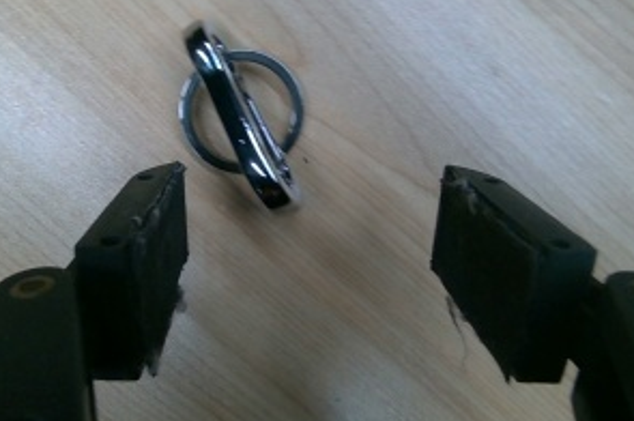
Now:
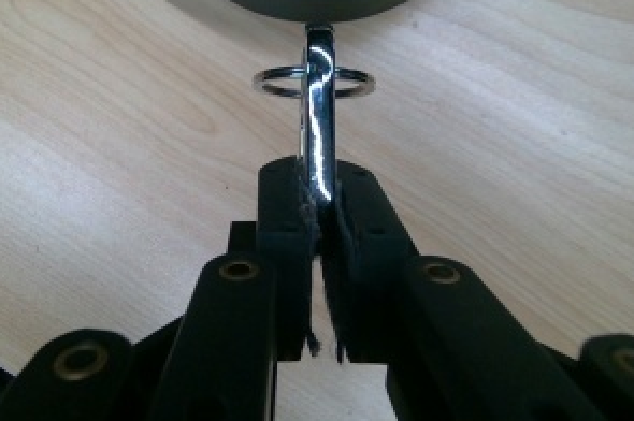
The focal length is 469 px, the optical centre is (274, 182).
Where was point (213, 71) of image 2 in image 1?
out of view
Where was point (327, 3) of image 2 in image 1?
out of view
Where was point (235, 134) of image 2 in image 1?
[332, 72]
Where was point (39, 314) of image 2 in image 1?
out of view
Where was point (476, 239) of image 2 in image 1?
out of view
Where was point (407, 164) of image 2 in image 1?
[590, 165]
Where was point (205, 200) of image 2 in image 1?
hidden
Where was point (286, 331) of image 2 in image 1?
on the gripper
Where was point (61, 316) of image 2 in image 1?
hidden
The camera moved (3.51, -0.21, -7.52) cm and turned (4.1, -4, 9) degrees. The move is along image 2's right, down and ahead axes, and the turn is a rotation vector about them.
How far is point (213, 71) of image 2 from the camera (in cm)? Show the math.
In image 1: out of view, so can't triangulate
Depth ≈ 19.4 cm
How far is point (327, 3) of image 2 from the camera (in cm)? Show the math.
In image 1: out of view, so can't triangulate
Depth ≈ 16.8 cm
